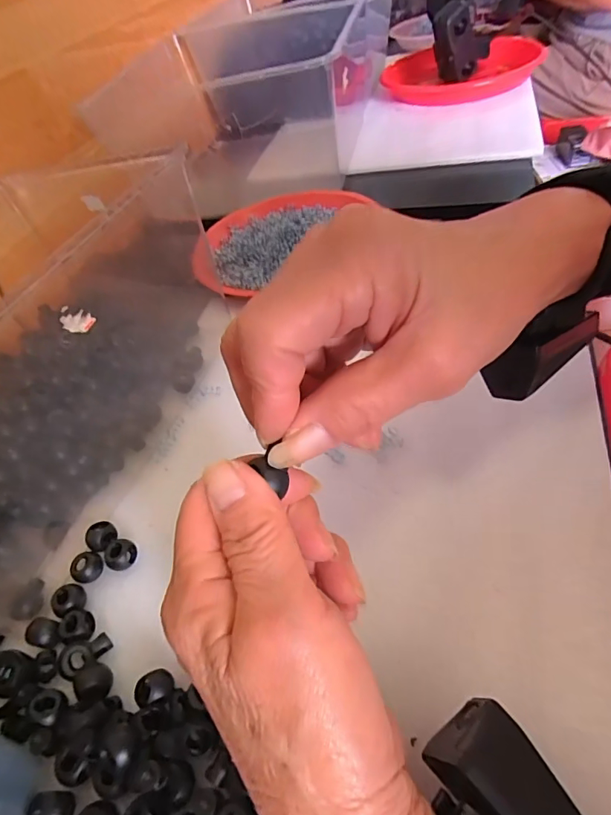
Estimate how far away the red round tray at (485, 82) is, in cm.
100.1
